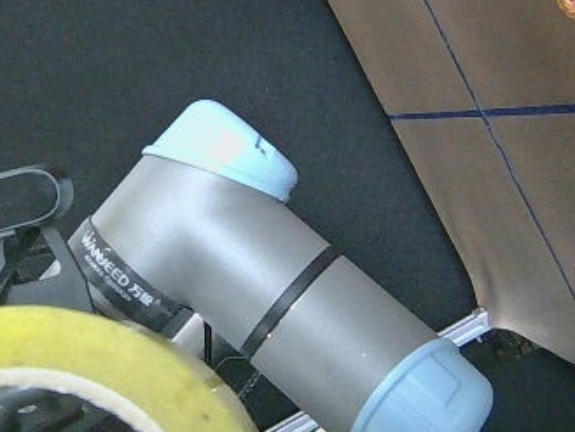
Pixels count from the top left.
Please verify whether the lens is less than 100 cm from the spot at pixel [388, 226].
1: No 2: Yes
1

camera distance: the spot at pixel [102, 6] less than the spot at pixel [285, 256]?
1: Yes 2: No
2

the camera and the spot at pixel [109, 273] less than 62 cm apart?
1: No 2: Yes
2

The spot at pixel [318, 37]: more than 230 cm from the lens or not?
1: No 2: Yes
1

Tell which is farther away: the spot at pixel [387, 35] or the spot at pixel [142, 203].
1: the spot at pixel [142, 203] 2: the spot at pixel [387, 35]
2

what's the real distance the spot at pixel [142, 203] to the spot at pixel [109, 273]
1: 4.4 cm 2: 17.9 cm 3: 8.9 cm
1

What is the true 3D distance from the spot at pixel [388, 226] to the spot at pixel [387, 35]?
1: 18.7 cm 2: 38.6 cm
2

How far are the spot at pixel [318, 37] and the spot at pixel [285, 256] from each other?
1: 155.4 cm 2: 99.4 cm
2

